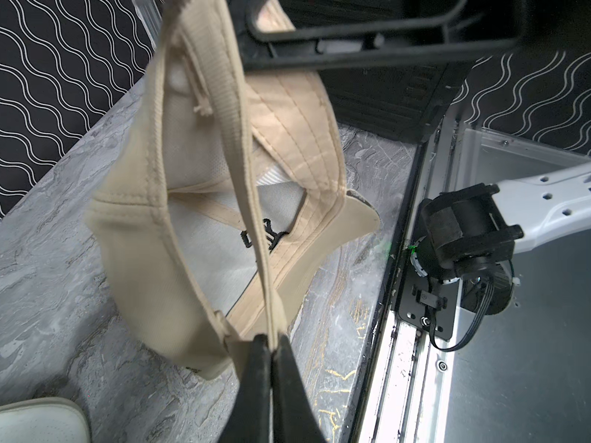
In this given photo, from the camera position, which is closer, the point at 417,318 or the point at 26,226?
the point at 417,318

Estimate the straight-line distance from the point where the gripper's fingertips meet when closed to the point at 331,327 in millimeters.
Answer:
292

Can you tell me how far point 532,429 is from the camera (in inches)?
12.64

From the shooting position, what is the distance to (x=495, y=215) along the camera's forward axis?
0.27m

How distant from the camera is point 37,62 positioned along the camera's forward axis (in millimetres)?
431

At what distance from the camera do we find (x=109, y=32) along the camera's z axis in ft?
1.74

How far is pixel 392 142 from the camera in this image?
50.6cm

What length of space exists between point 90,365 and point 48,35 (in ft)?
1.91

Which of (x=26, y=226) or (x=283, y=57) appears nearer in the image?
(x=283, y=57)

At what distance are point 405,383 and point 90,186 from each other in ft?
2.06

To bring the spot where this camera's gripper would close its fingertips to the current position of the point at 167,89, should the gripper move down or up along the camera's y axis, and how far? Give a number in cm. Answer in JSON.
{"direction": "up", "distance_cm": 8.7}

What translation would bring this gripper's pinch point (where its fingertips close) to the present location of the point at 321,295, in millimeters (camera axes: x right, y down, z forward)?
(46, 58, 287)

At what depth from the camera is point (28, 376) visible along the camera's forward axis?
335mm

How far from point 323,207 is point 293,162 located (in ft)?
0.21

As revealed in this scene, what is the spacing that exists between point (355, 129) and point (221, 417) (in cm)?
51.1

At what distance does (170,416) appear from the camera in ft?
1.05

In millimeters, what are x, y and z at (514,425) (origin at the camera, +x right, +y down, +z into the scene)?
(251, 220, 323)

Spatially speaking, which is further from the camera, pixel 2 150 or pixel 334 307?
pixel 2 150

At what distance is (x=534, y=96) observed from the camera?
442 mm

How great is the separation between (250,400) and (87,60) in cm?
75.0

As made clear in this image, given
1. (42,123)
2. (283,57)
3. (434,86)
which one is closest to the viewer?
(283,57)

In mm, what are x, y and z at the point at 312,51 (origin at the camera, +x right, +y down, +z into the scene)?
(5, -49, 75)

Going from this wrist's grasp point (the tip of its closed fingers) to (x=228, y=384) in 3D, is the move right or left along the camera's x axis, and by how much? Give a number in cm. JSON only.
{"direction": "left", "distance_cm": 8.3}

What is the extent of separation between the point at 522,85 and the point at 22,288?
895 millimetres

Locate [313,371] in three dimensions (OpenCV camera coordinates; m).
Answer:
(0.022, 0.188, 0.344)

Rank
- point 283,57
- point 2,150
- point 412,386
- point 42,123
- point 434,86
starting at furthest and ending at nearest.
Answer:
point 42,123, point 2,150, point 434,86, point 412,386, point 283,57

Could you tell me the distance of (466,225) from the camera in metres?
0.28
